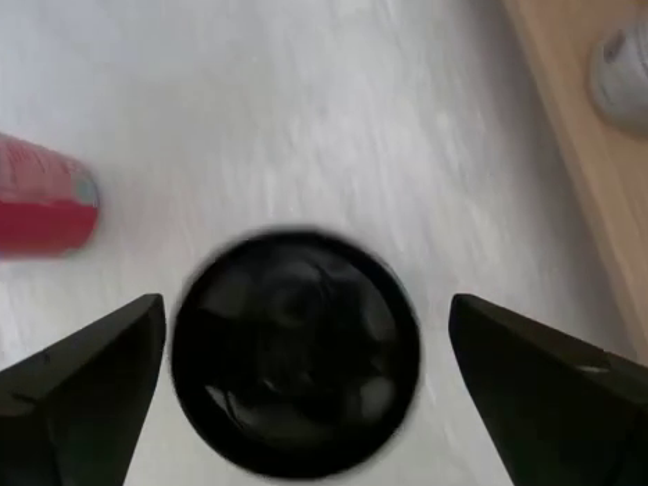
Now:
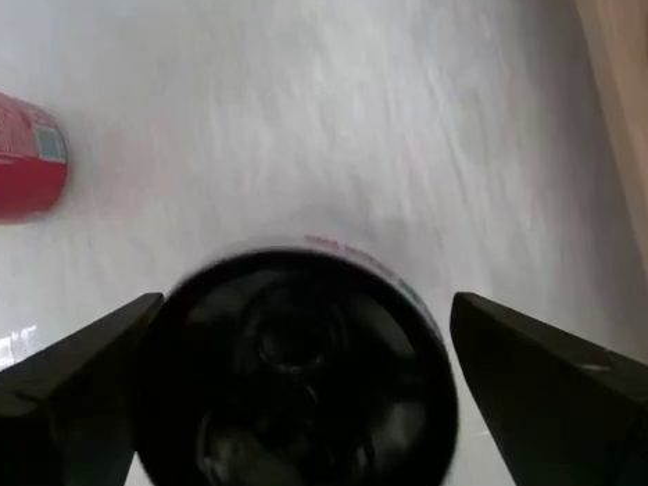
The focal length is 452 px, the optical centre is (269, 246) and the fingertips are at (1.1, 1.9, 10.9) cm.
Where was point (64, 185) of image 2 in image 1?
[94, 225]
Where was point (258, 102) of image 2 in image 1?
[264, 152]
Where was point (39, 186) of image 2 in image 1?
[72, 225]
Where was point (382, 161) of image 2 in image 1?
[373, 196]
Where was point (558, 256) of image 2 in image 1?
[538, 273]
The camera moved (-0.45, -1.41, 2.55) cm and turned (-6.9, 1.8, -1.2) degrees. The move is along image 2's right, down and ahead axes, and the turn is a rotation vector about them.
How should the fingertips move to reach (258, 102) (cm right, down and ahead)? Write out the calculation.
Match in image 1: (264, 152)
Lens distortion: small, but there's too little parallax to triangulate reliably
Depth ≈ 22.4 cm
Right of the camera = (x − centre x) × depth / focal length = (258 − 269) × 22.4 / 452 = -0.5 cm
Down from the camera = (y − centre y) × depth / focal length = (102 − 246) × 22.4 / 452 = -7.1 cm
From the fingertips = (right, down, depth) − fingertips = (-0.5, -7.1, 22.4) − (1.1, 1.9, 10.9) = (-1.6, -9.0, 11.5) cm
Is that point where the fingertips would close? no
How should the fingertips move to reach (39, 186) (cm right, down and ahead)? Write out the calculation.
Match in image 1: (72, 225)
Lens distortion: small
With the camera's turn undone = (72, 225) rotated by (6.9, -1.8, 1.2) degrees = (53, 165)
Shift in y = 165 − 186 = -21 px
Pixels from centre = 165 − 246 = -81 px
Depth = (focal length × move down − pixels from centre × move ahead) / shift = (452 × (-1.41) − (-81) × 2.55) / (-21) = (-637.32 − (-206.55)) / (-21) = -430.77 / (-21) = 20.5 cm
Right of the camera = (x − centre x) × depth / focal length = (39 − 269) × 20.5 / 452 = -10.4 cm
Down from the camera = (y − centre y) × depth / focal length = (186 − 246) × 20.5 / 452 = -2.7 cm
From the fingertips = (right, down, depth) − fingertips = (-10.4, -2.7, 20.5) − (1.1, 1.9, 10.9) = (-11.5, -4.6, 9.6) cm
Is that point where the fingertips would close? no
